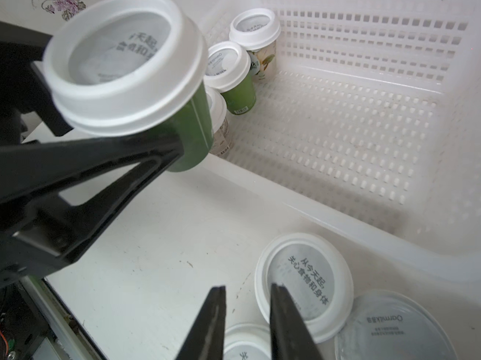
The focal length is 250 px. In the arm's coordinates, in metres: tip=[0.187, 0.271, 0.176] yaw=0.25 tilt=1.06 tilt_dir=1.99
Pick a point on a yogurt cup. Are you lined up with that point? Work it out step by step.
Yogurt cup: pixel (256, 29)
Where the gripper would land if lowered straight down: (294, 318)
Gap right in the picture: about -0.009 m
Gap up in the picture: about 0.322 m
Picture right, in the arm's axes = (cos(yaw), sin(yaw)) = (cos(0.25), sin(0.25)) = (0.969, 0.247)
Picture up, in the arm's axes = (-sin(yaw), cos(yaw)) = (-0.247, 0.969)
Move = gap right * picture right + gap up * picture up = -0.009 * (0.969, 0.247) + 0.322 * (-0.247, 0.969) = (-0.088, 0.310) m
New position = tip + move = (0.187, 0.271) + (-0.088, 0.310) = (0.099, 0.581) m
Distance to move = sqrt((-0.088)^2 + 0.310^2) = 0.322 m
Lined up (within 0.02 m)? 0.322 >= 0.02, so no
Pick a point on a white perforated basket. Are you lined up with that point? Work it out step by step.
White perforated basket: pixel (392, 131)
Where the gripper would land if lowered straight down: (294, 318)
Gap right in the picture: about 0.137 m
Gap up in the picture: about 0.181 m
Picture right, in the arm's axes = (cos(yaw), sin(yaw)) = (cos(0.25), sin(0.25)) = (0.969, 0.247)
Picture up, in the arm's axes = (-sin(yaw), cos(yaw)) = (-0.247, 0.969)
Move = gap right * picture right + gap up * picture up = 0.137 * (0.969, 0.247) + 0.181 * (-0.247, 0.969) = (0.088, 0.209) m
New position = tip + move = (0.187, 0.271) + (0.088, 0.209) = (0.275, 0.480) m
Distance to move = sqrt(0.088^2 + 0.209^2) = 0.227 m
Lined up (within 0.02 m)? 0.227 >= 0.02, so no
